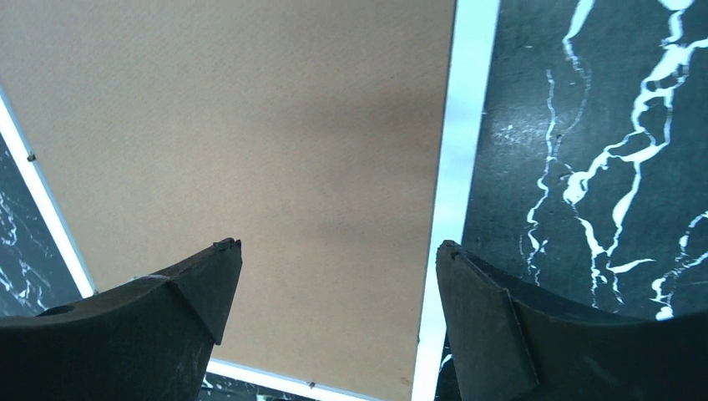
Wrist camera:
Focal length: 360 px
The distance from the camera to the spot at pixel (381, 184) is 0.220 m.
The vector from the spot at pixel (548, 69) to the spot at pixel (544, 152) has a length of 0.045 m.
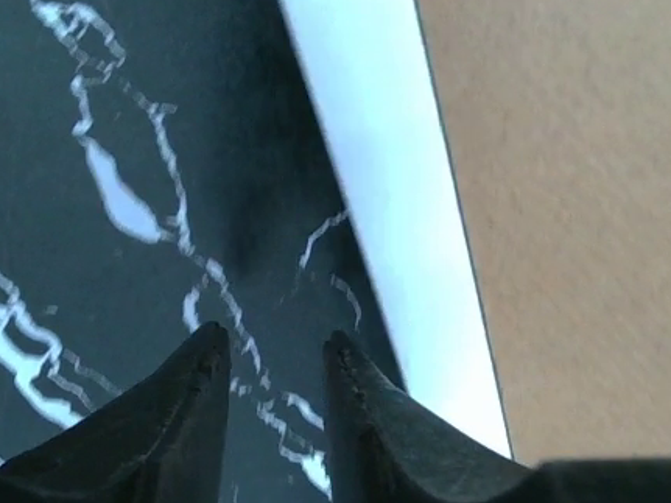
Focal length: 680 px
The distance from the camera to the spot at pixel (204, 220) is 0.146 m.
The vector from the spot at pixel (119, 80) to the spot at pixel (438, 128) has a length of 0.063 m.
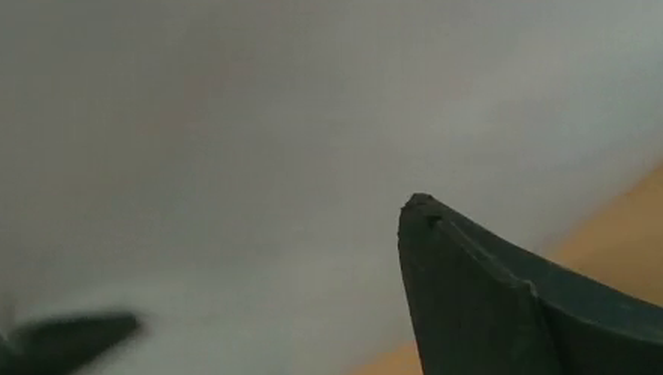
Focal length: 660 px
The distance from the camera to the spot at pixel (481, 333) is 0.106 m.
The vector from the spot at pixel (481, 333) to the spot at pixel (458, 241) has a length of 0.016 m.
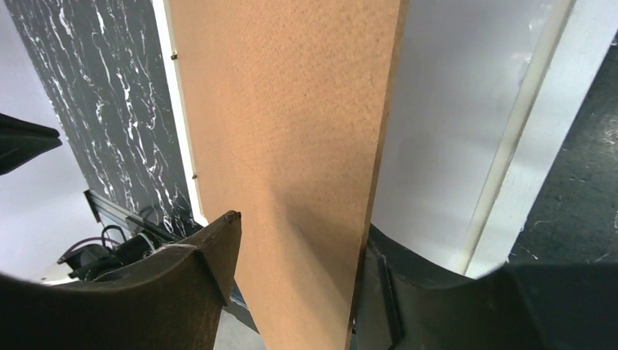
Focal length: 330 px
The distance from the camera to the spot at pixel (478, 54) is 0.173 m.
The vector from the spot at pixel (94, 158) to the spot at pixel (313, 215) has a length of 0.708 m.
